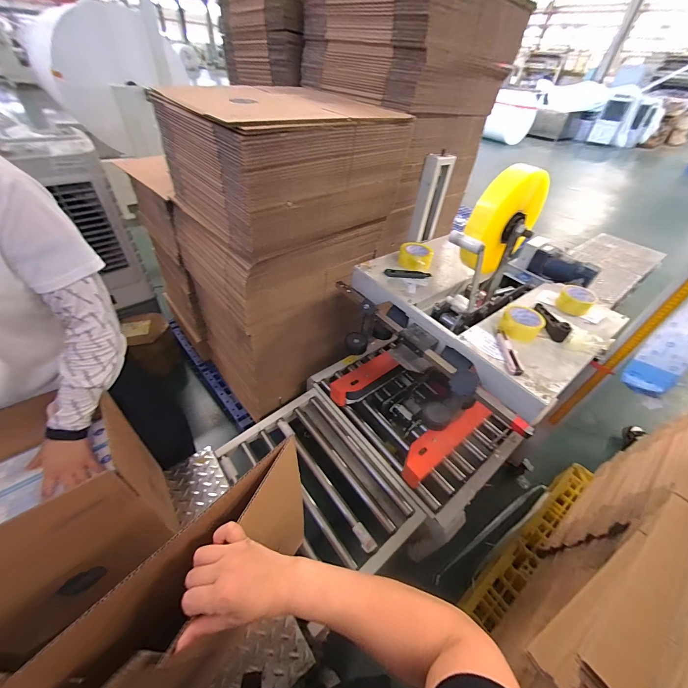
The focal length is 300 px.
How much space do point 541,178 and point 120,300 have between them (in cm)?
175.4

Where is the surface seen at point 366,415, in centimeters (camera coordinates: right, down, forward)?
(8.7, 28.1, 118.1)

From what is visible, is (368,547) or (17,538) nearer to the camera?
(17,538)

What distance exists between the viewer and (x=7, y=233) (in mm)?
463

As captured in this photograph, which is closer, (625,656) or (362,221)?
(625,656)

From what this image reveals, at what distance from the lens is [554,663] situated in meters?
0.438

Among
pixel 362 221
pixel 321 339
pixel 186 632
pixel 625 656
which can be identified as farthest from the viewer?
pixel 321 339

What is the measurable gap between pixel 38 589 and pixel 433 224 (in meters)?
1.433

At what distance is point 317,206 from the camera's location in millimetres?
909

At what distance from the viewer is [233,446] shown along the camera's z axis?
1.005 meters

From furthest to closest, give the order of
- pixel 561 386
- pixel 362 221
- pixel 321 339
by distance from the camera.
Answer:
pixel 321 339, pixel 362 221, pixel 561 386

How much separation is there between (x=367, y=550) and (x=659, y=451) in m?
1.045

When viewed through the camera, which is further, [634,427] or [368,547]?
[634,427]

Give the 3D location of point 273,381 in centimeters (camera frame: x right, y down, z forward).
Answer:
(-29.8, 15.7, 127.6)

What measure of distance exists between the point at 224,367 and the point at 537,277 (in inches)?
54.48

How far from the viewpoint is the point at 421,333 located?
84.4 cm

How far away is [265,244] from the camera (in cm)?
84.9

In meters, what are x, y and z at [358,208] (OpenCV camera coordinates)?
(0.052, -0.466, 1.041)

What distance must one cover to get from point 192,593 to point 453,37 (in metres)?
1.433

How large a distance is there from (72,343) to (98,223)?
4.048ft

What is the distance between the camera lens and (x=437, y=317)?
3.200 feet

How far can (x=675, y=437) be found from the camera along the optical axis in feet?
3.367

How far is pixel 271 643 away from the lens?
684 millimetres
